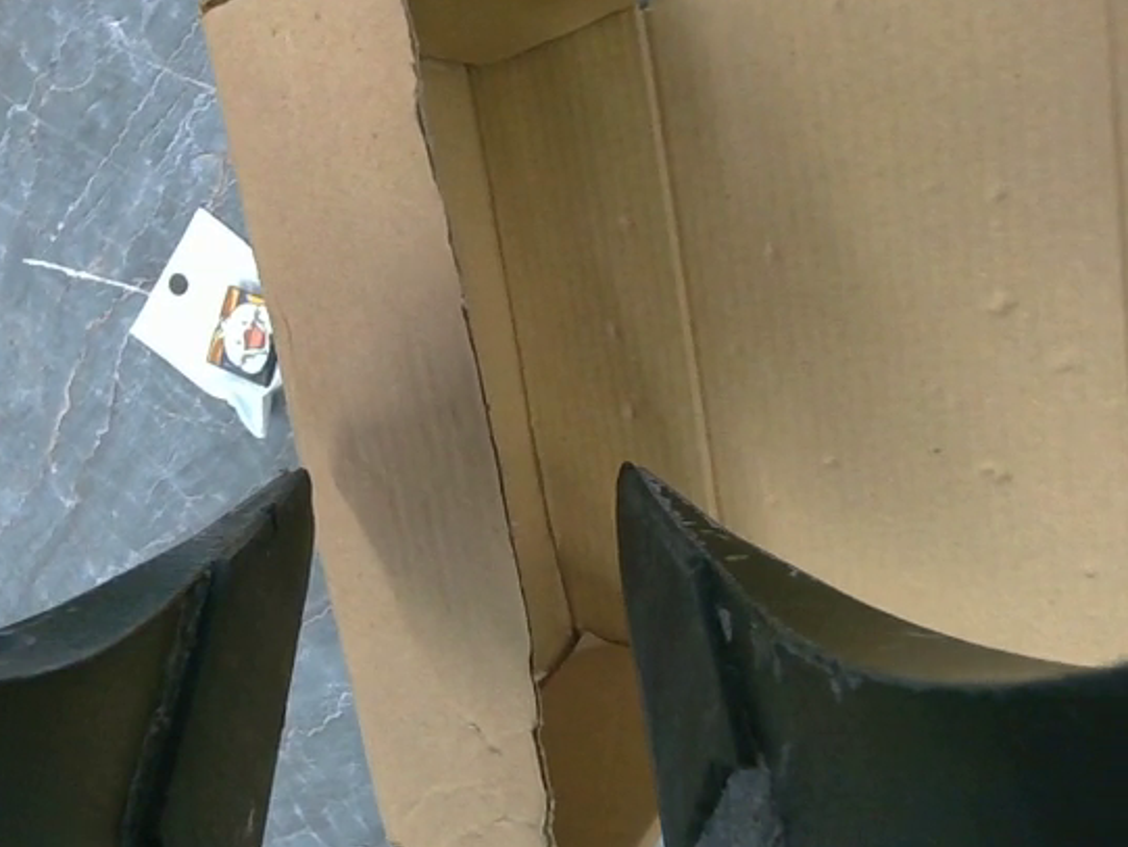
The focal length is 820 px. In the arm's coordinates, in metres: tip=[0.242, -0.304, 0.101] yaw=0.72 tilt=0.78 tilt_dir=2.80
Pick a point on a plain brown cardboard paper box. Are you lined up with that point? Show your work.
Plain brown cardboard paper box: pixel (880, 374)
Spot straight below the gripper: (460, 494)
Gap right in the image: about 0.068 m
Gap up in the image: about 0.012 m
Image right, in the arm's axes = (cos(yaw), sin(yaw)) = (cos(0.72), sin(0.72)) = (0.752, 0.659)
Image up, in the arm's axes = (-sin(yaw), cos(yaw)) = (-0.659, 0.752)
Move = gap right * image right + gap up * image up = 0.068 * (0.752, 0.659) + 0.012 * (-0.659, 0.752) = (0.043, 0.054) m
New position = tip + move = (0.242, -0.304) + (0.043, 0.054) = (0.285, -0.250) m
Distance to move = sqrt(0.043^2 + 0.054^2) = 0.069 m
Lined up (within 0.02 m)? 0.069 >= 0.02, so no
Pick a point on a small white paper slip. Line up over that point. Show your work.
Small white paper slip: pixel (203, 318)
Spot straight below the gripper: (460, 494)
Gap right in the image: about -0.138 m
Gap up in the image: about 0.016 m
Image right, in the arm's axes = (cos(yaw), sin(yaw)) = (cos(0.72), sin(0.72)) = (0.752, 0.659)
Image up, in the arm's axes = (-sin(yaw), cos(yaw)) = (-0.659, 0.752)
Move = gap right * image right + gap up * image up = -0.138 * (0.752, 0.659) + 0.016 * (-0.659, 0.752) = (-0.114, -0.079) m
New position = tip + move = (0.242, -0.304) + (-0.114, -0.079) = (0.128, -0.383) m
Distance to move = sqrt((-0.114)^2 + (-0.079)^2) = 0.139 m
Already lined up (within 0.02 m)? 0.139 >= 0.02, so no
